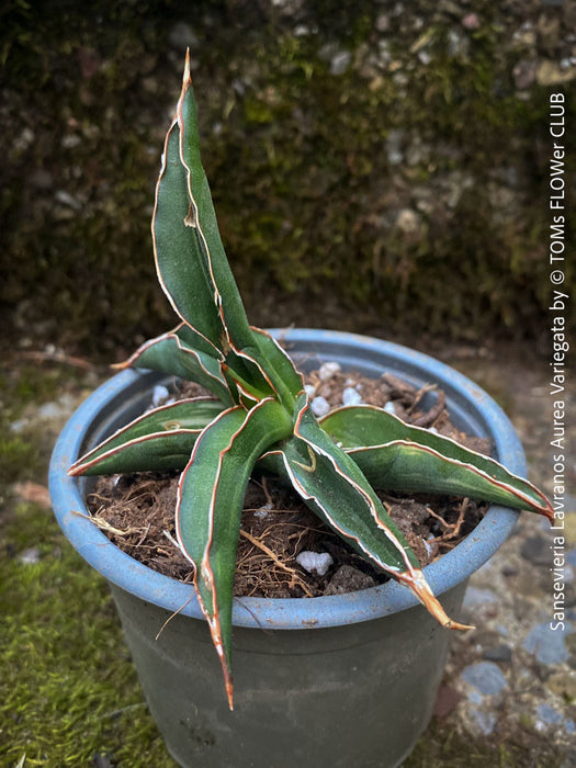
Operator: Tell me the distance from the viewpoint to the green leaf at pixel x=222, y=508. Give it in meters. Leave out the unit.
Robot: 0.256
Operator: Where along the depth axis is the small stone at pixel x=349, y=580, counting from the camera? Give it in meters. Leave out the unit.
Robot: 0.276
Operator: Report the depth value at the blue ring around pot at pixel x=293, y=606. Give it in meters. Leave out the unit.
Robot: 0.260
